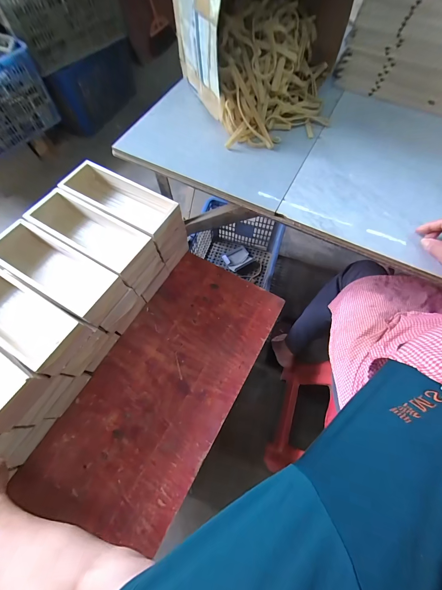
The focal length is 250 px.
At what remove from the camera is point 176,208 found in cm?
56.3

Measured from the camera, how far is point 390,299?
52.7cm

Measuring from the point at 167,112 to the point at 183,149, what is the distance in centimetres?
11.6

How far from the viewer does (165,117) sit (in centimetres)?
56.2

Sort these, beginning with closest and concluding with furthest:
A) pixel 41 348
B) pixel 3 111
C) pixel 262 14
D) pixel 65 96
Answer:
pixel 41 348 < pixel 262 14 < pixel 3 111 < pixel 65 96

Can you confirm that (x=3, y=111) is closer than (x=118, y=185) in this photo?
No

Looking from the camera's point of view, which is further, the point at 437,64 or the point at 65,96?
the point at 65,96

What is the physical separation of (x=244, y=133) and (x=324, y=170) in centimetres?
19.5

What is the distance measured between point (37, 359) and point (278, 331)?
82.9 cm

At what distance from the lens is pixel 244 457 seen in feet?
2.919

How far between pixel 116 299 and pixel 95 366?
0.625 feet

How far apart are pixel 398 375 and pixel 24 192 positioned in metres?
1.939

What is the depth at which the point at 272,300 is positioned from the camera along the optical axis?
66.3 cm

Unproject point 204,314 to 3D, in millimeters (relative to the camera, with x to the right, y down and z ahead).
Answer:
(-44, 52, 647)

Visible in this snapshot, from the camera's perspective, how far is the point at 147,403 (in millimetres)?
561

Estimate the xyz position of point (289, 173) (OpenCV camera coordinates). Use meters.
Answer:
(0.144, -0.255, 0.517)

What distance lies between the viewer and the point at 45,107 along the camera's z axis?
1243mm

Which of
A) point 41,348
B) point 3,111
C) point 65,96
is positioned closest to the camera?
point 41,348

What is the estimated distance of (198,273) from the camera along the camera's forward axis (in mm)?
704

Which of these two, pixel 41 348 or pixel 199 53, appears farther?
pixel 199 53

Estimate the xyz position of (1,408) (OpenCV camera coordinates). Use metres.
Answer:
(-0.351, 0.181, 0.393)

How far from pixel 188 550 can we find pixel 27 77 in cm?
174.6

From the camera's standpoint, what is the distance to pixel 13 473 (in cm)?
50.0
